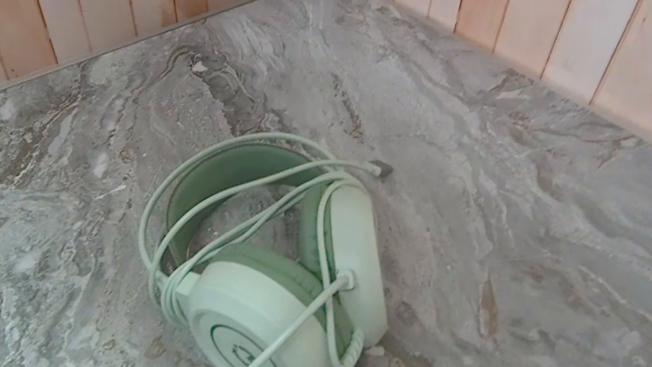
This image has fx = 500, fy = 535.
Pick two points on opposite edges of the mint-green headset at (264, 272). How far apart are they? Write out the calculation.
Actual size ≈ 15.2 cm
Opposite edges: (153, 294), (376, 252)
Size in pixels = √((376 − 153)² + (294 − 252)²) = 227 px
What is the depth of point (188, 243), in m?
0.416
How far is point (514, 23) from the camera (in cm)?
64.3
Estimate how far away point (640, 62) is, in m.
0.540
